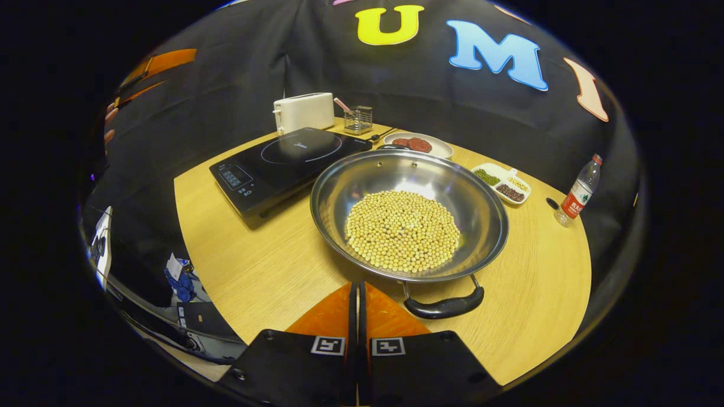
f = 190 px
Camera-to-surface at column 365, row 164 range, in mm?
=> 330 millimetres
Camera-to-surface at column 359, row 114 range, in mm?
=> 621 millimetres
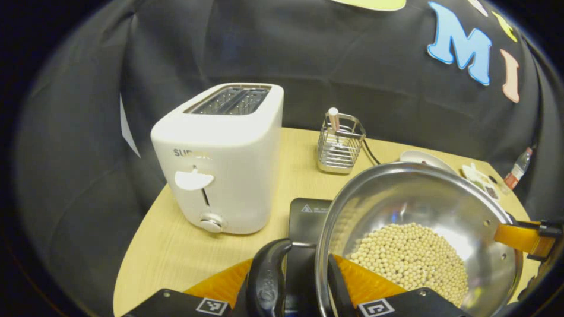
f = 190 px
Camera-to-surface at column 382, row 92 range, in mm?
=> 482 millimetres
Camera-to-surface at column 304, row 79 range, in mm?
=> 479 millimetres
